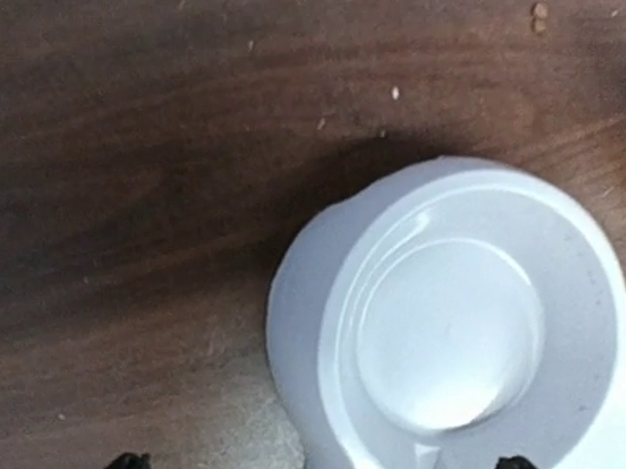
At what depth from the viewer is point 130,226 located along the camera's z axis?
0.731 feet

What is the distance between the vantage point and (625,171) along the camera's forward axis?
10.31 inches

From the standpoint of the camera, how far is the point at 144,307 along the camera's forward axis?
22.2 centimetres

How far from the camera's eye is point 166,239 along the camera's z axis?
22.5 cm

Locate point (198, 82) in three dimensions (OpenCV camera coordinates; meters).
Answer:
(-0.052, -0.068, 0.230)

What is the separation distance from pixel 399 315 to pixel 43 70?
19.8cm

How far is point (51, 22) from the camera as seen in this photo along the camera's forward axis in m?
0.221

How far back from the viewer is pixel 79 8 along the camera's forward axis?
0.733 feet

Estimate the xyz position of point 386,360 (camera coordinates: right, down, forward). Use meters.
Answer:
(0.032, 0.055, 0.226)

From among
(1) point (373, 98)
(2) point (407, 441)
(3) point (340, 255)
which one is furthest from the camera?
(1) point (373, 98)

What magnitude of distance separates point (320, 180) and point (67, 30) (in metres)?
0.141

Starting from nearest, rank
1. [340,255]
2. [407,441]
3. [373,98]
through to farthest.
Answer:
[340,255] → [407,441] → [373,98]

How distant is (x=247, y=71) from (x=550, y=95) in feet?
0.520

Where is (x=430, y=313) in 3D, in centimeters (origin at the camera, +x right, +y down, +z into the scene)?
(5.2, 3.5, 23.0)

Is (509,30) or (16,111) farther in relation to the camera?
(509,30)

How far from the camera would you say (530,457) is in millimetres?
201

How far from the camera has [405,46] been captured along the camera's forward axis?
246 millimetres

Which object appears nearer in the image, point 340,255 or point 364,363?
point 340,255

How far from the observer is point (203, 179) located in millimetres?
229

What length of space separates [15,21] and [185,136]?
0.109m

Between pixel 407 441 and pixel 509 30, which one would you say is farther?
pixel 509 30

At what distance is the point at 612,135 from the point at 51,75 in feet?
0.964

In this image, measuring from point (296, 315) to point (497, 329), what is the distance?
0.098 meters
